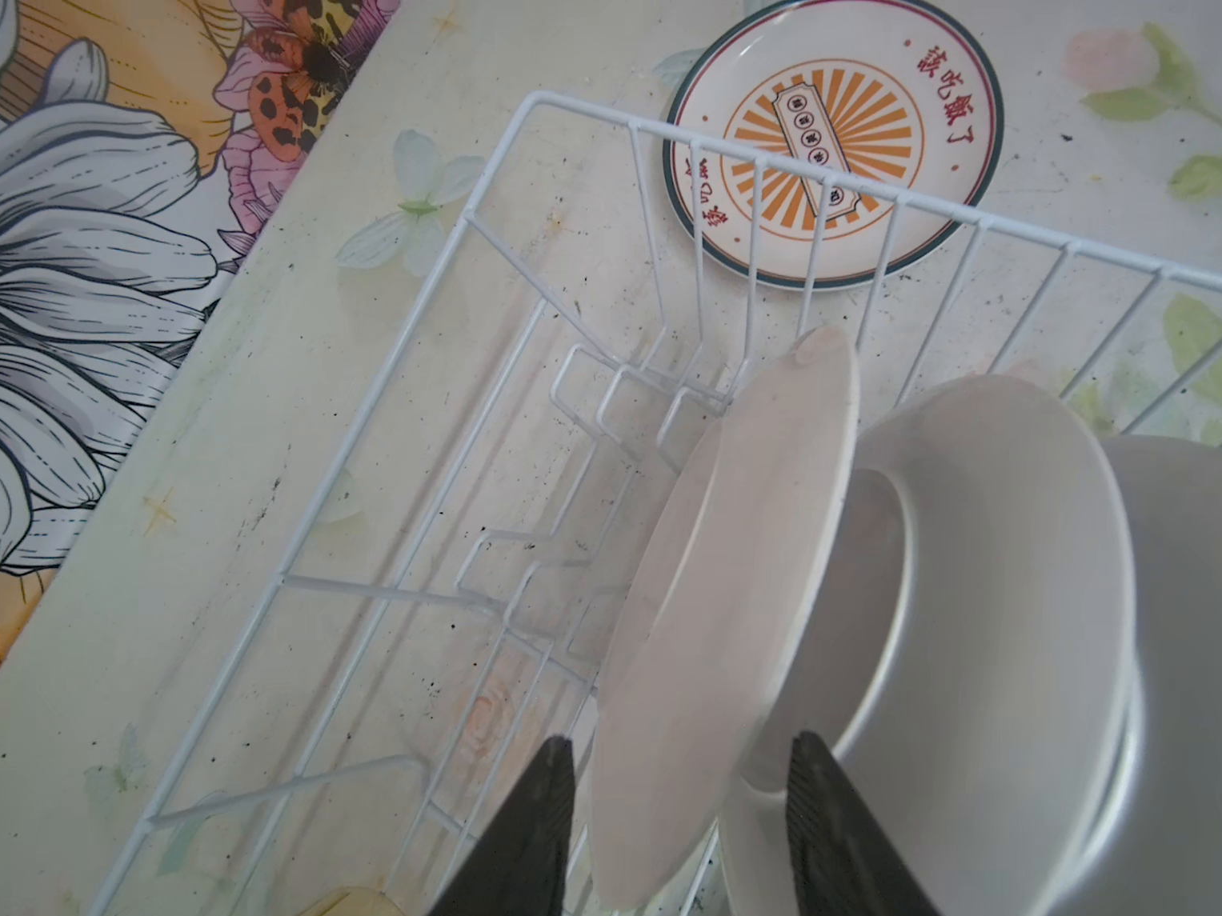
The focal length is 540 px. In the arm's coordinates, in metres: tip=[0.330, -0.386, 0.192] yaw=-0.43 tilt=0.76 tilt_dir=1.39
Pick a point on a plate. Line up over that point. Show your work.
Plate: at (864, 74)
Going straight down, the gripper lands at: (691, 758)
Offset right in the picture ≈ 0.075 m
Offset up in the picture ≈ 0.305 m
Picture right, in the arm's axes = (cos(yaw), sin(yaw)) = (cos(-0.43), sin(-0.43)) = (0.909, -0.417)
Picture up, in the arm's axes = (-sin(yaw), cos(yaw)) = (0.417, 0.909)
Move = offset right × picture right + offset up × picture up = 0.075 × (0.909, -0.417) + 0.305 × (0.417, 0.909) = (0.195, 0.246) m
New position = tip + move = (0.330, -0.386) + (0.195, 0.246) = (0.525, -0.140) m
Length of the move = √(0.195² + 0.246²) = 0.314 m
Lined up before the move (within 0.02 m)? 0.314 ≥ 0.02, so no
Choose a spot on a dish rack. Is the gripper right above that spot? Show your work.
Dish rack: at (358, 794)
Going straight down, the gripper lands at: (691, 758)
Offset right in the picture ≈ -0.214 m
Offset up in the picture ≈ -0.057 m
Picture right, in the arm's axes = (cos(yaw), sin(yaw)) = (cos(-0.43), sin(-0.43)) = (0.909, -0.417)
Picture up, in the arm's axes = (-sin(yaw), cos(yaw)) = (0.417, 0.909)
Move = offset right × picture right + offset up × picture up = -0.214 × (0.909, -0.417) + (-0.057) × (0.417, 0.909) = (-0.218, 0.037) m
New position = tip + move = (0.330, -0.386) + (-0.218, 0.037) = (0.112, -0.349) m
Length of the move = √((-0.218)² + 0.037²) = 0.221 m
Lined up (within 0.02 m)? 0.221 ≥ 0.02, so no
